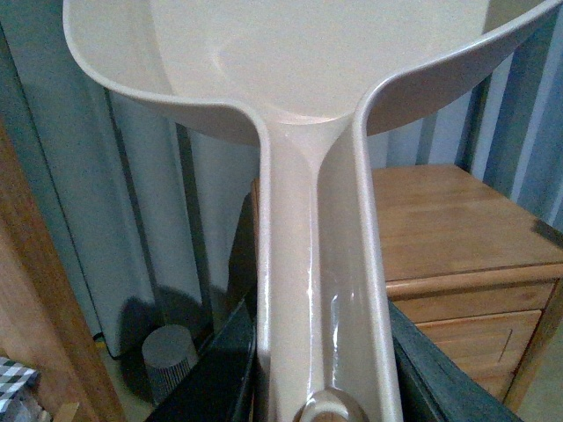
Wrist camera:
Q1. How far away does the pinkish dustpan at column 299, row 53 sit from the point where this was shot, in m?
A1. 0.182 m.

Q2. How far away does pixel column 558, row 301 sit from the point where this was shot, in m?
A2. 0.537 m.

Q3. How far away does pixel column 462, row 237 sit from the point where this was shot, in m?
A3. 0.577 m.

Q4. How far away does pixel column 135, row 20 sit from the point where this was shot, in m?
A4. 0.191 m.

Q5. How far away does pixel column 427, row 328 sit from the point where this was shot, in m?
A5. 0.537 m.

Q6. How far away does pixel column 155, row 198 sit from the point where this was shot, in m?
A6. 0.771 m.

